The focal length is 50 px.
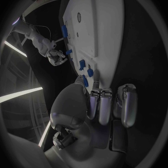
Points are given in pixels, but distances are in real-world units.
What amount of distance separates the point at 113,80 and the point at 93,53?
0.224ft

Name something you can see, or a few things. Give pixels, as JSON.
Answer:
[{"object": "board", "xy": [102, 25]}]

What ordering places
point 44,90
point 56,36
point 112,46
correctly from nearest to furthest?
point 112,46 < point 56,36 < point 44,90

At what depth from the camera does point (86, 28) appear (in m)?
0.082

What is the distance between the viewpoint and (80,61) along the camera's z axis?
17.0 centimetres

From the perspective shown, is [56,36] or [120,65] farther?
[56,36]

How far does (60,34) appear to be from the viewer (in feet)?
2.793

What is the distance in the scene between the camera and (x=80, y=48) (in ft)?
0.508

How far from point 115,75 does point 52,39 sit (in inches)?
53.92

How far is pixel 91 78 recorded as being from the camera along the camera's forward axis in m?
0.193

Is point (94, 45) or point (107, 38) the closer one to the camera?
point (107, 38)

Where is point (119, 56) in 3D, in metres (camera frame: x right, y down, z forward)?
(0.058, -0.037, 0.063)

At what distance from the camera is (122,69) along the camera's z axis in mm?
67

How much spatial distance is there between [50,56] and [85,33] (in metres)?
0.328

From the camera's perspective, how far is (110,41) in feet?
0.197

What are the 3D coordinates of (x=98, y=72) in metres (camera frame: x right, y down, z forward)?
(0.039, -0.024, 0.128)

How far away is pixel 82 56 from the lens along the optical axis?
0.168 m

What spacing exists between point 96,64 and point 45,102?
1.482 meters
